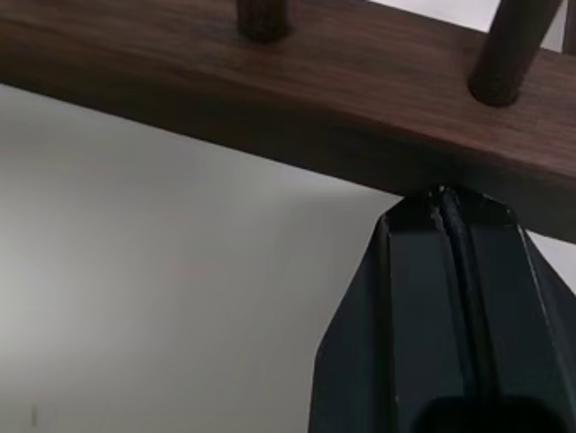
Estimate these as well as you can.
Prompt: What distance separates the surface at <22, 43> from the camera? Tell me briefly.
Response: That's 10.7 cm.

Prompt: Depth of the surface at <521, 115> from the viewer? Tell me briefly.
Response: The camera is 9.1 cm from the surface at <521, 115>.

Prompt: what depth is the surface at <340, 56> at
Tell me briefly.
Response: 9.5 cm, roughly.

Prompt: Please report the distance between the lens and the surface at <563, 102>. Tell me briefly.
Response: It's about 9.2 cm away.

